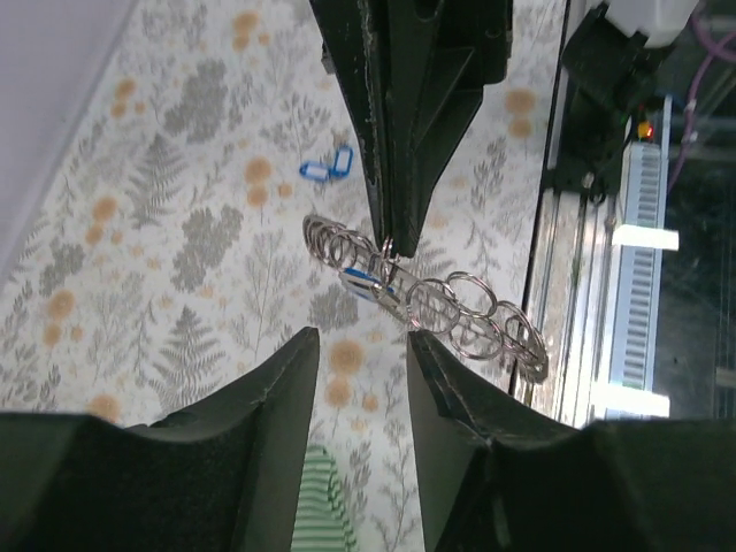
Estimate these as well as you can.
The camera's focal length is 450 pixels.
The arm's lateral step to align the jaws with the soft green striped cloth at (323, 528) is four centimetres left.
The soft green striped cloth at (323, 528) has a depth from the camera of forty-five centimetres.
